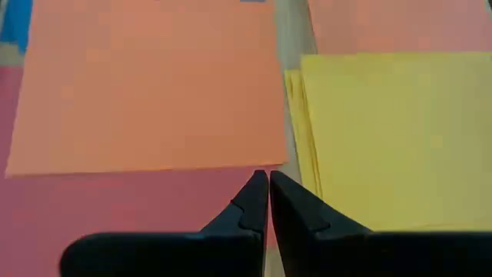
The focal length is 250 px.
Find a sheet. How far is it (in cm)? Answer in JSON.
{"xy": [151, 91], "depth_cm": 30.4}
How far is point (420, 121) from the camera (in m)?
0.338
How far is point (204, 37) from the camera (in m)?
0.330
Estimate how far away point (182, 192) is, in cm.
27.9
